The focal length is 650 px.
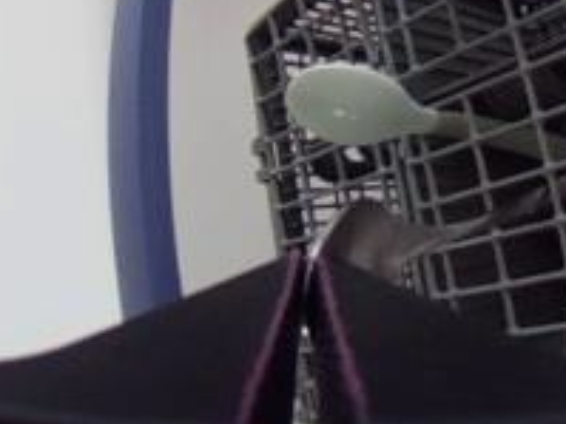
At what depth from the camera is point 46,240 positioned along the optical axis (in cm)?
60.0

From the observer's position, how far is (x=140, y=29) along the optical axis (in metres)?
0.144

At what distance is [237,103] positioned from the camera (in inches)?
19.15

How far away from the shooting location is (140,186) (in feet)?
0.456

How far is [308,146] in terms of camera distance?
0.800ft

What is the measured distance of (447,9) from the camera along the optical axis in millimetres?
184

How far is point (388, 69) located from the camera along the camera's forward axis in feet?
0.668

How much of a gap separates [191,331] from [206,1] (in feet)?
1.607

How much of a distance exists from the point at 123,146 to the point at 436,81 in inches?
4.03

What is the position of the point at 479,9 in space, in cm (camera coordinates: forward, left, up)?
(18.2, -6.0, 6.0)

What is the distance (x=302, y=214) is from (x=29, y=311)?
416 mm

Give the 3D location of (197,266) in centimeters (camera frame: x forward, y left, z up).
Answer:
(54.5, 7.2, -4.7)

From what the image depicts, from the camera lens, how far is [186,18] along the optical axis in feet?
1.796

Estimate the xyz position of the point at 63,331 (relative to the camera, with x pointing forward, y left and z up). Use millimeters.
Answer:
(595, 210, -121)

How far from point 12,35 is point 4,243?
213mm

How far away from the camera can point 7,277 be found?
0.570 m

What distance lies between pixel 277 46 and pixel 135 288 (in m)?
0.142
